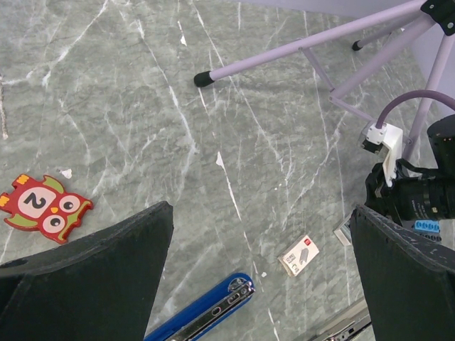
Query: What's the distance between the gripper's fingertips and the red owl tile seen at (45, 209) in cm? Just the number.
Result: 26.3
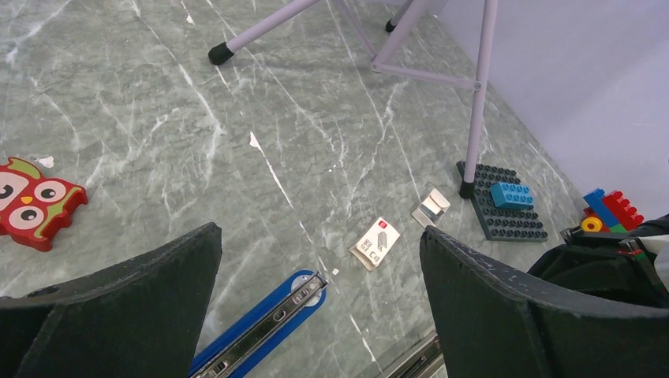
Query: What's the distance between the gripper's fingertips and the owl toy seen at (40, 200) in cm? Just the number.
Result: 21.8
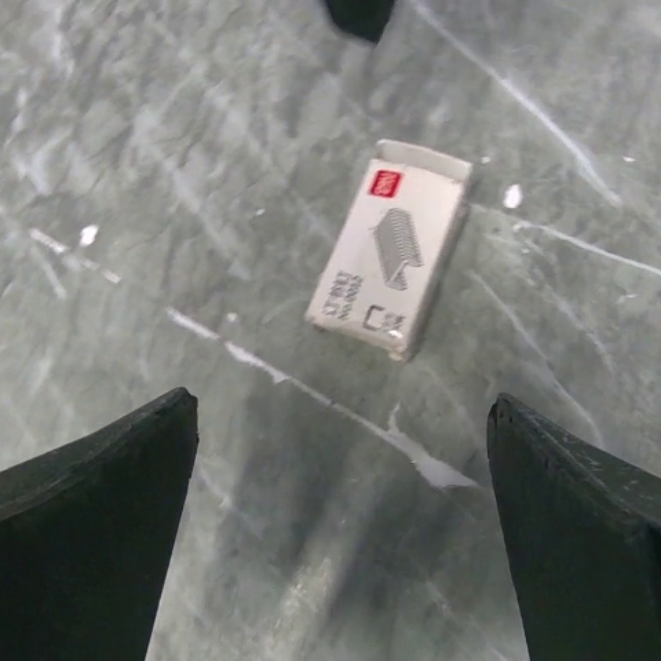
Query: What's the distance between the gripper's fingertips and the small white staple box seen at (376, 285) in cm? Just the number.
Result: 3.7
